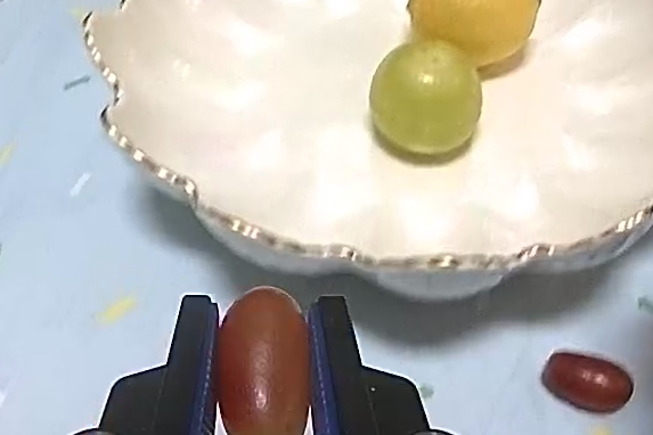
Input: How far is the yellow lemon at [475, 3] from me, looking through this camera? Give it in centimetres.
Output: around 29.5 cm
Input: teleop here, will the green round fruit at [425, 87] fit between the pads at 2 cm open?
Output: no
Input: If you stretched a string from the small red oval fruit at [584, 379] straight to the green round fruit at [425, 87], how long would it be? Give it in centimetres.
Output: around 12.8 cm
